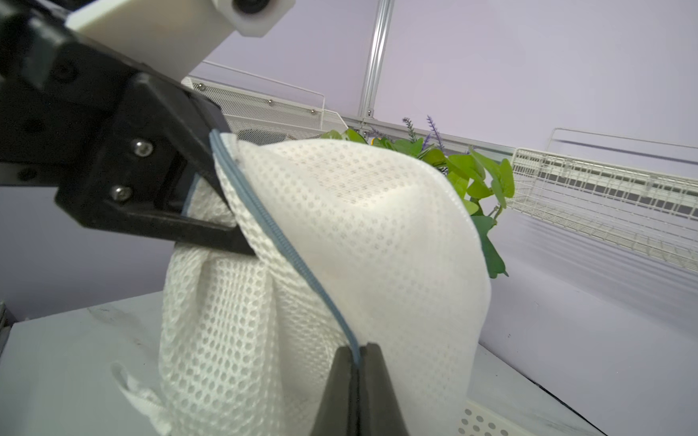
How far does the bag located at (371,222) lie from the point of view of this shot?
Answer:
~100 millimetres
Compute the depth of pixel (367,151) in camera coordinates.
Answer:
~117 millimetres
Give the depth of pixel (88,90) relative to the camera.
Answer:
~98 millimetres
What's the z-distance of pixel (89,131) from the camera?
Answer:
~110 millimetres
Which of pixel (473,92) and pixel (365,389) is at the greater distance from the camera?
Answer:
pixel (473,92)
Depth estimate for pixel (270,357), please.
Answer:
~100 millimetres
